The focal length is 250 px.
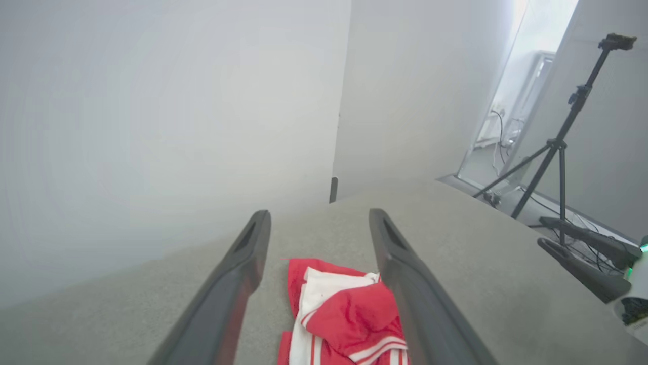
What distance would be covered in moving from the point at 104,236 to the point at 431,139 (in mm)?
1155

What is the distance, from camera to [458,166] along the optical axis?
139.5 centimetres

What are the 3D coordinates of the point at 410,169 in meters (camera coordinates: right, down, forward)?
(0.402, -0.029, 1.139)

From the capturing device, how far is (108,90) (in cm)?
40.1

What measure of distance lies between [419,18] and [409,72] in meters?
0.158

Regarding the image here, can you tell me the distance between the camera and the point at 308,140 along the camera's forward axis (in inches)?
27.17

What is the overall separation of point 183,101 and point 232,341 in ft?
1.679

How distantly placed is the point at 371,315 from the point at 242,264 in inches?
8.04

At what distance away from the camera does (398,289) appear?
0.072m

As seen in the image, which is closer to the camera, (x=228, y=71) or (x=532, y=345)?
(x=532, y=345)

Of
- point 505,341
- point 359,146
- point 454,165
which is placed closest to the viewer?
point 505,341

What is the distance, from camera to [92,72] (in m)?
0.377

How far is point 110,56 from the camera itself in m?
0.379

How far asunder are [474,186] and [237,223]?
1.275m

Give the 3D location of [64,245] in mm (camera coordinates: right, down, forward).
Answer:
(-519, 140, 473)

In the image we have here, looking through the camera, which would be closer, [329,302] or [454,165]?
[329,302]

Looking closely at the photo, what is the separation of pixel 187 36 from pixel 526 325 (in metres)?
0.690

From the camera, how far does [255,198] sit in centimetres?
68.2

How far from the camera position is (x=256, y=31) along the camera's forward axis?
48.4 centimetres

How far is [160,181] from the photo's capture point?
52.4 cm

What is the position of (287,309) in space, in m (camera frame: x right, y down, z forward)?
(-0.044, 0.169, 0.311)

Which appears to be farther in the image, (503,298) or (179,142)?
(179,142)

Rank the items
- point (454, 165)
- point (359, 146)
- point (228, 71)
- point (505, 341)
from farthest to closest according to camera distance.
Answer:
point (454, 165), point (359, 146), point (228, 71), point (505, 341)
